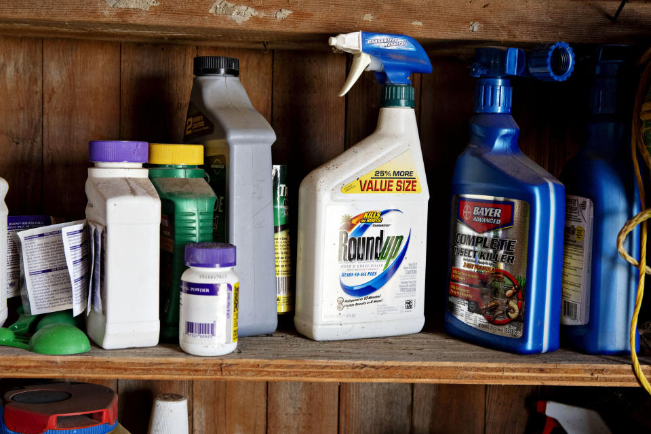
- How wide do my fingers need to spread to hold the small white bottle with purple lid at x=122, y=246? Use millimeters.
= 59
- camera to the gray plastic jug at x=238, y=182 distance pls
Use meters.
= 0.877
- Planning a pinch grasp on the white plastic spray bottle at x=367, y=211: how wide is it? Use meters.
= 0.120
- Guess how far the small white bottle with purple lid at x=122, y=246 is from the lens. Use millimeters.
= 830
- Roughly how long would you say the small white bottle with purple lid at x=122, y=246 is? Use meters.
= 0.178
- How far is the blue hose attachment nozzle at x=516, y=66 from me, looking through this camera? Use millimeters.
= 913
